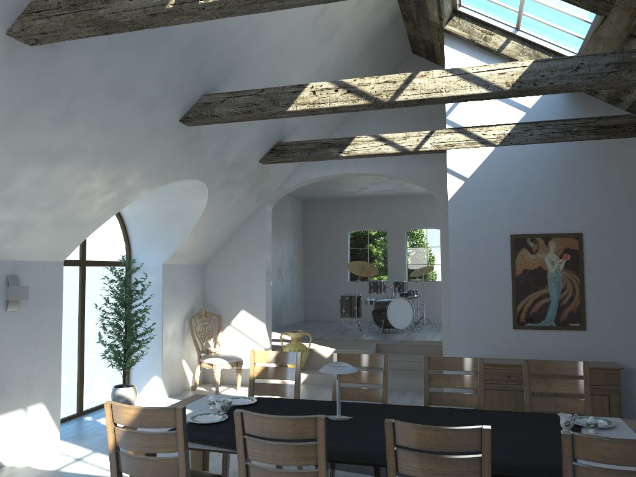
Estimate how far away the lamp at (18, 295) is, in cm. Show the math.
Opposite edges: (15, 275), (15, 311)
True size ≈ 32.7 cm
Size in pixels = 311 − 275 = 36 px
Focal length ≈ 550 px
Depth = focal length × true size ÷ size in pixels = 550 × 32.7 ÷ 36 = 499.6 cm
